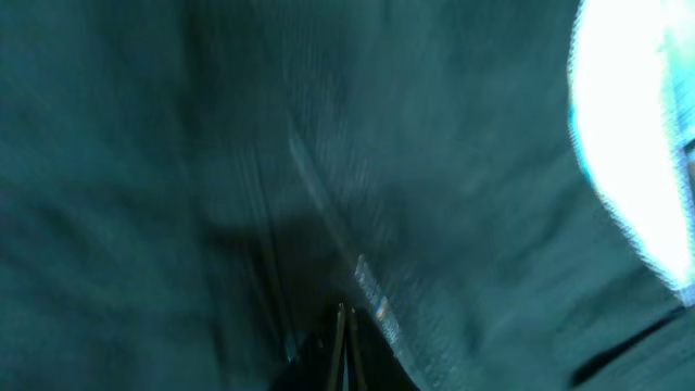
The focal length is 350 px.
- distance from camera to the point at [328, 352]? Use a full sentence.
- The point at [328, 352] is at a depth of 6.7 cm.
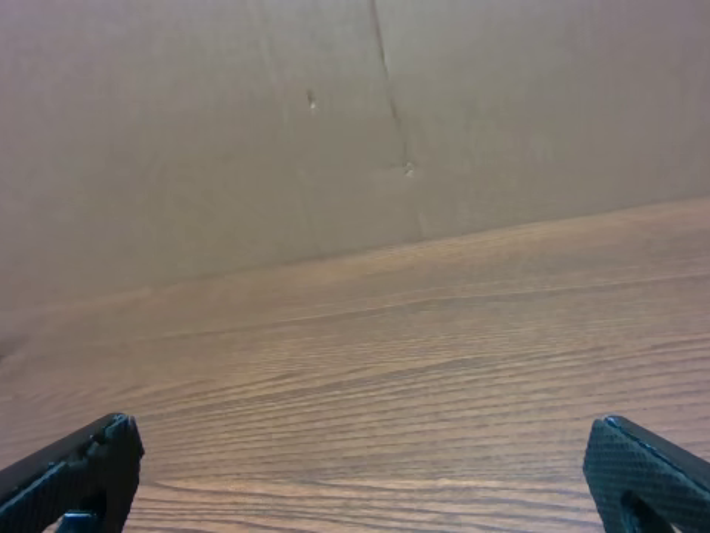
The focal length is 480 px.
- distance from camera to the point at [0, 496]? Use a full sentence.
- The point at [0, 496] is at a depth of 6.2 cm.
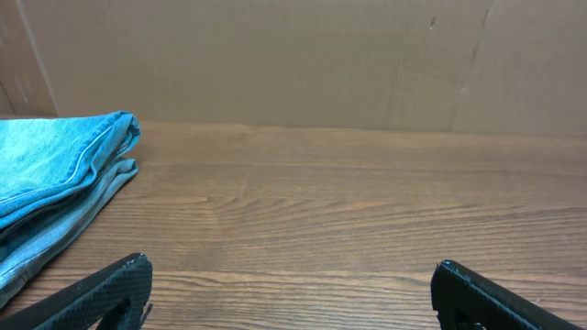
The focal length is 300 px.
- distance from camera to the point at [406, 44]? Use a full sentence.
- The point at [406, 44] is at a depth of 55.4 cm.
